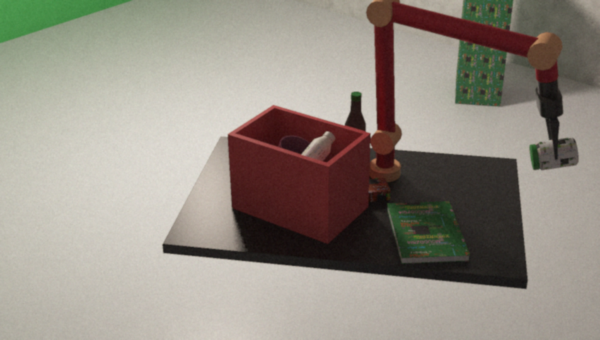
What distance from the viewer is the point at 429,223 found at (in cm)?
213.8

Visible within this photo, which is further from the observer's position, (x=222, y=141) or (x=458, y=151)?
(x=458, y=151)

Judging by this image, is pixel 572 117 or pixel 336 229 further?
pixel 572 117

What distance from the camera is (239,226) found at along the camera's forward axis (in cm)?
216.4

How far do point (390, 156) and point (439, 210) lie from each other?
0.738 feet

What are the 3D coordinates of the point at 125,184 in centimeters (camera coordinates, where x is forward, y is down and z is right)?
(355.7, 6.1, -73.2)

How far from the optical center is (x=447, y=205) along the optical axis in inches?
86.93

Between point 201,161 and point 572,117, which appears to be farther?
point 572,117

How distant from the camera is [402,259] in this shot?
2018mm

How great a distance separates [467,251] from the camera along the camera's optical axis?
80.00 inches

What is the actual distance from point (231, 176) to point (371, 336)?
2.805 feet

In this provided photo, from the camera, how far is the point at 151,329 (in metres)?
2.771

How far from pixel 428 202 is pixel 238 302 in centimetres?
93.4

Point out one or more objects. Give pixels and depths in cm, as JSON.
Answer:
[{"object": "jar", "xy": [547, 156], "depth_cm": 209.8}]

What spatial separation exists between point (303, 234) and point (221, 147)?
0.516m

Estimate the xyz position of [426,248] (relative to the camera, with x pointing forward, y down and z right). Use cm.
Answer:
(204.6, 18.9, 30.5)

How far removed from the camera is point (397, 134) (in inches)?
90.65

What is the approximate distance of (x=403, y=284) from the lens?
2.962 m
